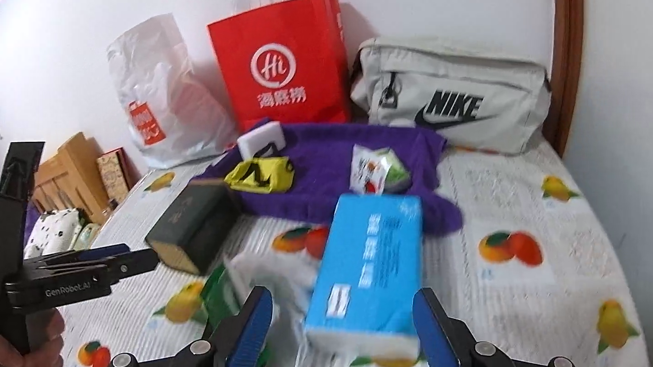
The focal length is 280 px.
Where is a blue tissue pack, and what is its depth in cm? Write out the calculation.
Location: (369, 266)
Endpoints: (317, 273), (422, 277)
Span in the image = √((422 − 317)² + (277 − 273)²) = 105 px
True span ≈ 8.7 cm
Distance = focal length × true span / span in the image = 280 × 8.7 / 105 = 23.2 cm
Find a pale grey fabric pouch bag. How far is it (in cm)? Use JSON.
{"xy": [452, 91], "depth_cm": 39.7}
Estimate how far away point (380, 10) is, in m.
0.453
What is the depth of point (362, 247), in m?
0.246
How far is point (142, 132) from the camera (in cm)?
46.4
